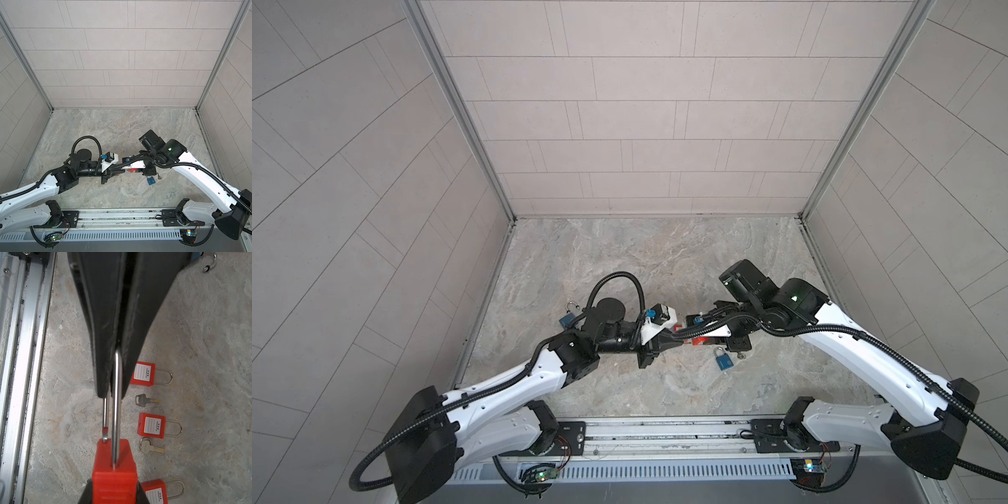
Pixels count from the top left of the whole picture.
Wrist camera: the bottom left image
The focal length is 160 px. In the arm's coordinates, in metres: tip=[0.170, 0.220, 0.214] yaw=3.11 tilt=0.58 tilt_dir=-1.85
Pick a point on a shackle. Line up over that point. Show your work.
Shackle: pixel (116, 407)
Going straight down, the gripper lands at: (107, 491)
Offset right in the image ≈ 0.001 m
Offset up in the image ≈ 0.045 m
Image right, in the arm's axes = (cos(yaw), sin(yaw)) = (cos(3.11), sin(3.11)) = (-1.000, 0.032)
Image up, in the arm's axes = (-sin(yaw), cos(yaw)) = (-0.032, -1.000)
Move = offset right × image right + offset up × image up = 0.001 × (-1.000, 0.032) + 0.045 × (-0.032, -1.000) = (-0.002, -0.045) m
New position = tip + move = (0.170, 0.220) + (-0.002, -0.045) = (0.168, 0.175) m
Distance to move = √((-0.002)² + (-0.045)²) = 0.045 m
Already lined up (within 0.02 m)? 0.045 ≥ 0.02, so no
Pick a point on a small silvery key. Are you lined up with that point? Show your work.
Small silvery key: pixel (148, 447)
Going straight down, the gripper lands at: (107, 491)
Offset right in the image ≈ 0.111 m
Offset up in the image ≈ -0.015 m, after correcting for the viewing angle (in raw pixels, the point is above the landing spot)
Image right, in the arm's axes = (cos(yaw), sin(yaw)) = (cos(3.11), sin(3.11)) = (-1.000, 0.032)
Image up, in the arm's axes = (-sin(yaw), cos(yaw)) = (-0.032, -1.000)
Move = offset right × image right + offset up × image up = 0.111 × (-1.000, 0.032) + (-0.015) × (-0.032, -1.000) = (-0.111, 0.019) m
New position = tip + move = (0.170, 0.220) + (-0.111, 0.019) = (0.059, 0.239) m
Distance to move = √((-0.111)² + 0.019²) = 0.113 m
Lined up (within 0.02 m)? 0.113 ≥ 0.02, so no
